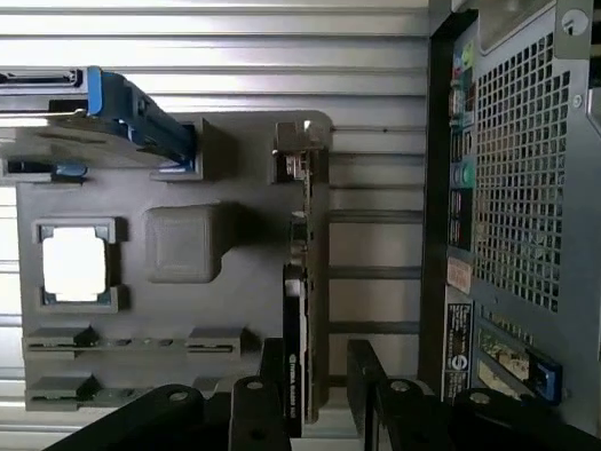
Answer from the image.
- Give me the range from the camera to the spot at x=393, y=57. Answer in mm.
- 312 millimeters
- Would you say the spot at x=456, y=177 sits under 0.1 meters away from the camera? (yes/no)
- No
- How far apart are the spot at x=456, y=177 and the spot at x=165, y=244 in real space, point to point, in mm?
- 196 millimeters
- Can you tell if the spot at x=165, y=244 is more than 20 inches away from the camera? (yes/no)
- No
